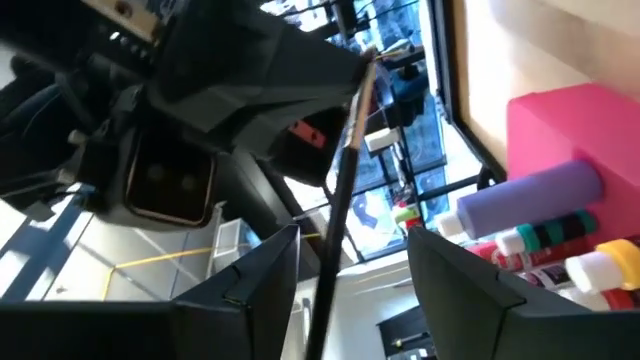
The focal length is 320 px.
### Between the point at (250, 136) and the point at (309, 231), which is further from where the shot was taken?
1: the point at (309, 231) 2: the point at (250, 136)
1: the point at (309, 231)

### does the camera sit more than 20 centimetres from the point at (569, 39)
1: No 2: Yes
2: Yes

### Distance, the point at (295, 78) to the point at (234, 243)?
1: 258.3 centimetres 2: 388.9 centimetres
2: 388.9 centimetres

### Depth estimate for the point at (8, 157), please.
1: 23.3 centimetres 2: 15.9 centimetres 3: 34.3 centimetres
2: 15.9 centimetres

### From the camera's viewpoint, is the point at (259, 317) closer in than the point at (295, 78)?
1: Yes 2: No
1: Yes

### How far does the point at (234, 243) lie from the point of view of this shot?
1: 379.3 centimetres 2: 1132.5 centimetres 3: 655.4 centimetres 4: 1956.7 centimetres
1: 379.3 centimetres

